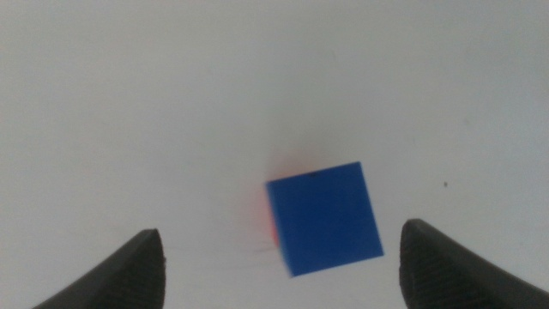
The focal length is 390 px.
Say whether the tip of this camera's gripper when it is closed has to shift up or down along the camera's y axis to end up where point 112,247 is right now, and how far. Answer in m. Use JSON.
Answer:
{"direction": "down", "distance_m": 0.047}

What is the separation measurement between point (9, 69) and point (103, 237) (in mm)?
168

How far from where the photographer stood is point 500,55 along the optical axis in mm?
363

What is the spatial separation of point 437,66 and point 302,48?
4.92 inches

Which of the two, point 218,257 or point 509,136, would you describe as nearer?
point 218,257

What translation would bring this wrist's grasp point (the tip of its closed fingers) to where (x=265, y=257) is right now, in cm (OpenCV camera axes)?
(-1.5, 5.7, 20.7)

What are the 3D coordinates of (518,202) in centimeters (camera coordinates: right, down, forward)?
(21.2, 4.1, 34.6)

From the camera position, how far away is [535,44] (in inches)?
14.42

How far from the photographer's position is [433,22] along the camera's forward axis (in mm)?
364

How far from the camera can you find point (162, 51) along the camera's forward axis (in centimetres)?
34.6

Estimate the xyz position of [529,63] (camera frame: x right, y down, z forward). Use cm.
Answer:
(23.4, -8.6, 36.4)

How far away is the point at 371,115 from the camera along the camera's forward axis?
0.349 meters

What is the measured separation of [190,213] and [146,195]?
40 mm

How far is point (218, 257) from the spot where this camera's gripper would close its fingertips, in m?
0.221

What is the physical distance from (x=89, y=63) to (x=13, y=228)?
0.152 metres

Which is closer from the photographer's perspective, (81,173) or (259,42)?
(81,173)

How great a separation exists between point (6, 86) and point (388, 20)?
1.126 ft

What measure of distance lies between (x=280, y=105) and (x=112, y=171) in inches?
6.07

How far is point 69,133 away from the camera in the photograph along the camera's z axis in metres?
0.332

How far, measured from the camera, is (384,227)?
0.337 m

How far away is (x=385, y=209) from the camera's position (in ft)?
1.111

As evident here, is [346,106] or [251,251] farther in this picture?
[346,106]

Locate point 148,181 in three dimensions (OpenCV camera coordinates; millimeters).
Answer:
(-110, 21, 331)

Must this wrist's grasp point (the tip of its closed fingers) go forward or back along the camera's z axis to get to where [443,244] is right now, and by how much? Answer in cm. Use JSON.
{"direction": "back", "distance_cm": 2.1}

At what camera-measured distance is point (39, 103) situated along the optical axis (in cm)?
33.4
